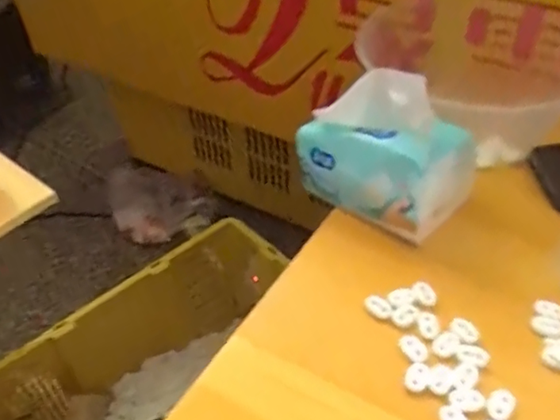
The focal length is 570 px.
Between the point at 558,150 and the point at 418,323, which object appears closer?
the point at 418,323

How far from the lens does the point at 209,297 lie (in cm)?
94.1

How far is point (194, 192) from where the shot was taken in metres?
1.223

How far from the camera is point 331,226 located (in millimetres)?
509

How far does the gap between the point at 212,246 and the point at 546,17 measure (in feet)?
1.860

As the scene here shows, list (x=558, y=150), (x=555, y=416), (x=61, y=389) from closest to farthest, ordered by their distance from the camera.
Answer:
(x=555, y=416) < (x=558, y=150) < (x=61, y=389)

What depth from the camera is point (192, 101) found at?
1078 millimetres

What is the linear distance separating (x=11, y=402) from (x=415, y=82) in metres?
0.671

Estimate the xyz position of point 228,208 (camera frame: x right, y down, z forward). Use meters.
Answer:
(-0.112, -0.003, 1.243)

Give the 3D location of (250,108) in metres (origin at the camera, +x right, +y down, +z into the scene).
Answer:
(-0.055, -0.185, 1.037)

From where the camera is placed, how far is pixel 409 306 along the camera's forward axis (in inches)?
17.64

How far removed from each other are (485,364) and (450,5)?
1.532 feet

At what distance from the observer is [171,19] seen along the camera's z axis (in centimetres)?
82.9

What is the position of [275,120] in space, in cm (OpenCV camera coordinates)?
(-0.8, -16.7, 106.0)

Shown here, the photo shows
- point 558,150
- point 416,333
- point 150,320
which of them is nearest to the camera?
point 416,333

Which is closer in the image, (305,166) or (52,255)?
(305,166)

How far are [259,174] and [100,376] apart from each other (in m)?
0.509

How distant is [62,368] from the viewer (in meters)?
0.816

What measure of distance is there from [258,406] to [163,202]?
888 millimetres

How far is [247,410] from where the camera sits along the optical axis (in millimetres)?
396

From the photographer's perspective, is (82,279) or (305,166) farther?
(82,279)

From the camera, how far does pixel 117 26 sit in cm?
78.6

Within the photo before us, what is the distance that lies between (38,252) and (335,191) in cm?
87.5
